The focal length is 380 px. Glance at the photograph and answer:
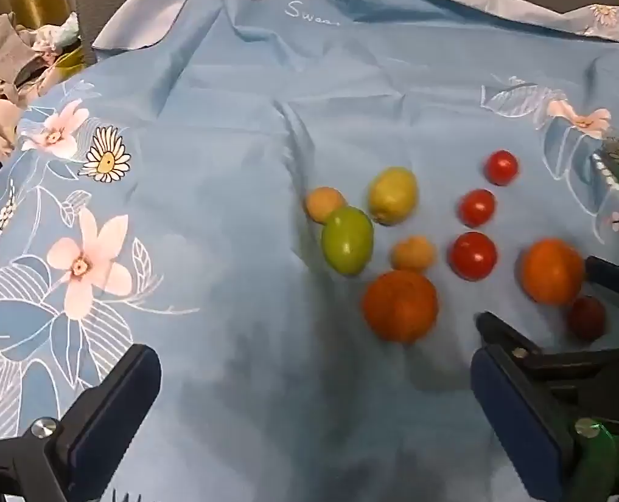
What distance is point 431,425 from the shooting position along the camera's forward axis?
151 millimetres

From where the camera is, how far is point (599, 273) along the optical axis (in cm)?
20.6

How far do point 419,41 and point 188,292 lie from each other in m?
0.440

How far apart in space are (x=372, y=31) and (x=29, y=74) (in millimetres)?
553

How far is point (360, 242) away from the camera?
0.731 feet

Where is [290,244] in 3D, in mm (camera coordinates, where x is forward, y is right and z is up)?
(213, -11, 4)

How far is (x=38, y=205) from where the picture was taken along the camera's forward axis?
0.872 feet

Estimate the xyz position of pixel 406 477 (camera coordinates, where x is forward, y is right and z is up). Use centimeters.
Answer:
(13.7, 4.1, -9.9)

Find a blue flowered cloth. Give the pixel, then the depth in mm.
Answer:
(210, 161), 274 mm

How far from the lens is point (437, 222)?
0.258 metres

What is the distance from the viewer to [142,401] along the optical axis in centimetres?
9.6

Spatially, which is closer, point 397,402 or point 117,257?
point 397,402

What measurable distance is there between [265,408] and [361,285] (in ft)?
0.311

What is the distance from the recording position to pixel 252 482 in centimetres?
15.9

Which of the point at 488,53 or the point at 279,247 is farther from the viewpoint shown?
the point at 488,53

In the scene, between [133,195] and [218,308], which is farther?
[133,195]

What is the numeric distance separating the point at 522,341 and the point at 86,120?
40.4cm

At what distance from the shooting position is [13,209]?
10.54 inches
